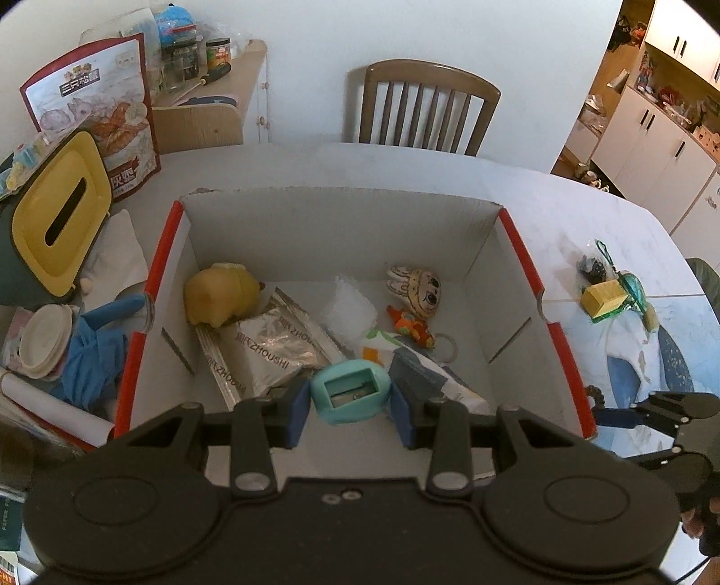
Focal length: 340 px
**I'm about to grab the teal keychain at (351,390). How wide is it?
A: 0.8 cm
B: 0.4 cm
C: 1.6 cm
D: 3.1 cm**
D: 3.1 cm

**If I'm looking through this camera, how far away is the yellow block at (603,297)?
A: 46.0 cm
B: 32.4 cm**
B: 32.4 cm

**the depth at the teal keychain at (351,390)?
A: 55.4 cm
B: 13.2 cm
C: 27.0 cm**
B: 13.2 cm

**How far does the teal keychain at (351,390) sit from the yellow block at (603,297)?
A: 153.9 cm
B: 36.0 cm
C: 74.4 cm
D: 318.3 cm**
B: 36.0 cm

